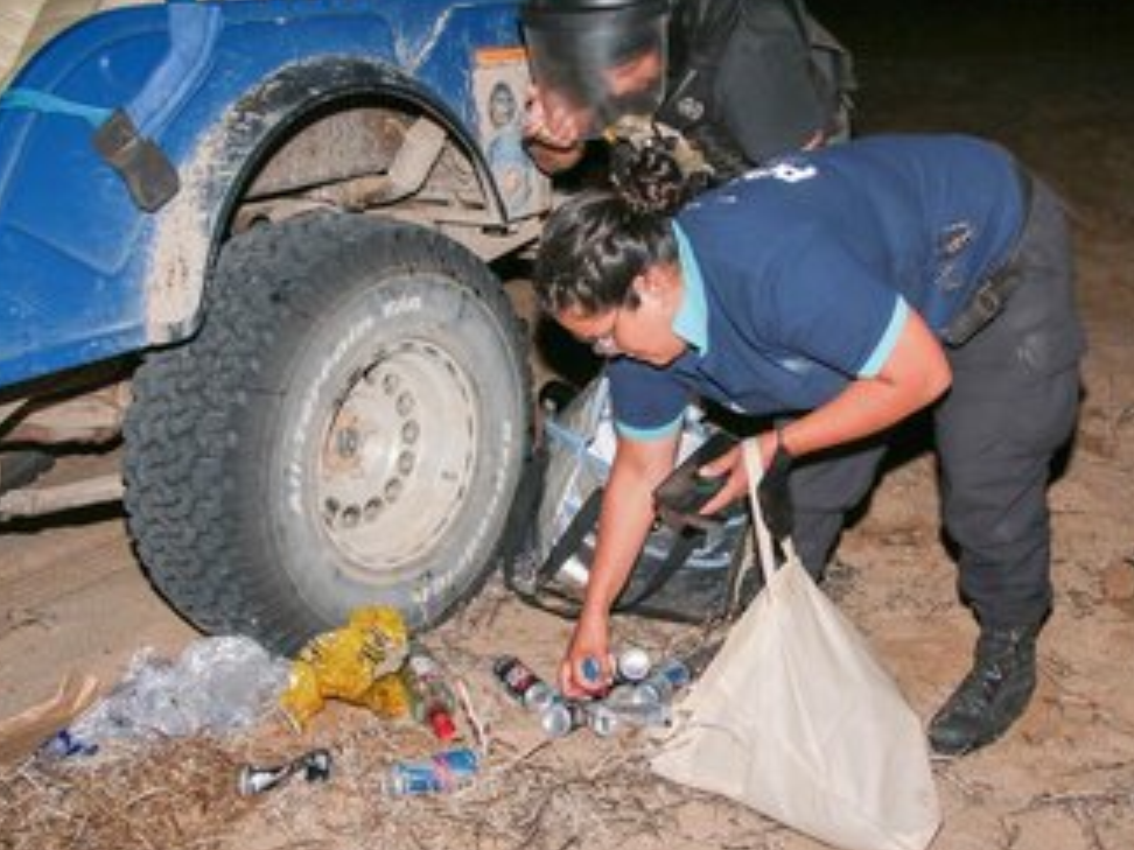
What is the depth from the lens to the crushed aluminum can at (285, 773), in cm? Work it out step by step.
Edges: (238, 782), (333, 762)
True span across the line of sight ~ 21.1 cm
Span in the image = sqrt((333 - 238)**2 + (782 - 762)**2) = 97 px
Focal length ~ 1220 px
Distance = focal length * true span / span in the image = 1220 * 21.1 / 97 = 265.4 cm
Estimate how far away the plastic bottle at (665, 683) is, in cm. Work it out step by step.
Edges: (648, 699), (686, 661)
True span across the line of sight ~ 13.4 cm
Span in the image = sqrt((686 - 648)**2 + (699 - 661)**2) = 54 px
Distance = focal length * true span / span in the image = 1220 * 13.4 / 54 = 302.7 cm
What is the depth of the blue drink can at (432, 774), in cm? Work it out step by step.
Edges: (389, 787), (479, 762)
True span across the line of sight ~ 20.6 cm
Span in the image = sqrt((479 - 389)**2 + (787 - 762)**2) = 93 px
Distance = focal length * true span / span in the image = 1220 * 20.6 / 93 = 270.2 cm
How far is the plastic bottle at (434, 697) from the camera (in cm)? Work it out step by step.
Edges: (409, 654), (453, 741)
True span across the line of sight ~ 23.5 cm
Span in the image = sqrt((453 - 409)**2 + (741 - 654)**2) = 97 px
Distance = focal length * true span / span in the image = 1220 * 23.5 / 97 = 295.6 cm
